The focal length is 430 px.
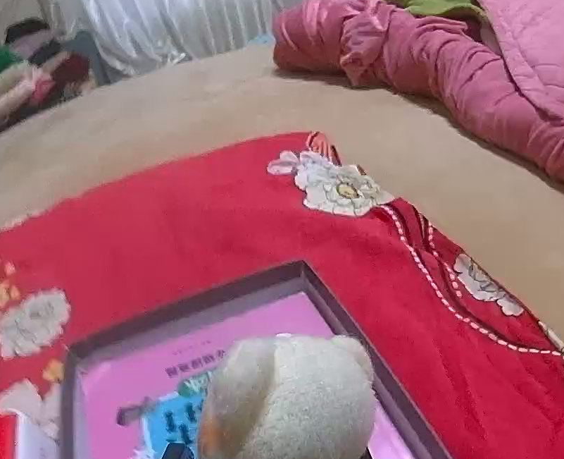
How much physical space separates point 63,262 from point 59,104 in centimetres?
141.8

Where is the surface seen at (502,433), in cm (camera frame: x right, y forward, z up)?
(14.5, 23.2, -12.2)

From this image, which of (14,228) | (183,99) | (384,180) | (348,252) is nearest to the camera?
(348,252)

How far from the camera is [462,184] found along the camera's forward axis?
0.54 metres

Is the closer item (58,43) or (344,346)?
(344,346)

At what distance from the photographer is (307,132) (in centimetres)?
70.6

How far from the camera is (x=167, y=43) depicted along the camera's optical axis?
249.7cm

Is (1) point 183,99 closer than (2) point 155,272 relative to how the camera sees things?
No

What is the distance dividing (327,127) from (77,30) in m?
2.38

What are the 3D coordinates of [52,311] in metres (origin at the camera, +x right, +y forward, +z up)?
(-0.258, 0.436, -0.081)

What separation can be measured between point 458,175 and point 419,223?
17.9 cm

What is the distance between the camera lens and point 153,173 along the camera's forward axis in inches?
26.18

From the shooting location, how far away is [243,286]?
375 millimetres

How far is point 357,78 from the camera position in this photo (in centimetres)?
94.4

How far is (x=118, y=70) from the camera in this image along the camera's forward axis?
2.44 m

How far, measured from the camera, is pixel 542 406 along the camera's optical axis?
24.7 cm

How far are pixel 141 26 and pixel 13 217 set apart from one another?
2.13 meters
